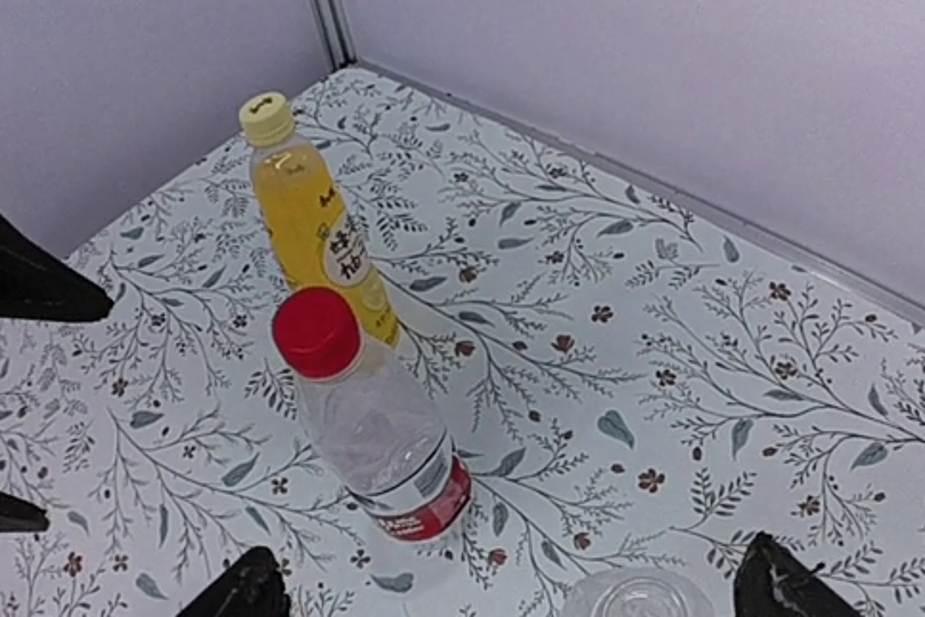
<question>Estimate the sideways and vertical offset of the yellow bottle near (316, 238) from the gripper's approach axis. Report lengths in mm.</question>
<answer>113mm to the left / 76mm down.</answer>
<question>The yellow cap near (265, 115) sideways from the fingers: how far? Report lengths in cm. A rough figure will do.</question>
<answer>13cm to the left.</answer>
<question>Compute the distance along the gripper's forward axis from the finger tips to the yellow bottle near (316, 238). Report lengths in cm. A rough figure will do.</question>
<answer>30cm.</answer>
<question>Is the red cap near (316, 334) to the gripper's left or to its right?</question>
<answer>Left.</answer>
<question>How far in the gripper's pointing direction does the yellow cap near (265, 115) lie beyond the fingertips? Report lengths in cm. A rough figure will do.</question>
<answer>28cm.</answer>
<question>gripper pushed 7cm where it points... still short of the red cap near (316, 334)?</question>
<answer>Yes.</answer>
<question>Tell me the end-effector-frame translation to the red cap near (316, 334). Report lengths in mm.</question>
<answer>67mm to the left / 39mm down / 130mm forward.</answer>
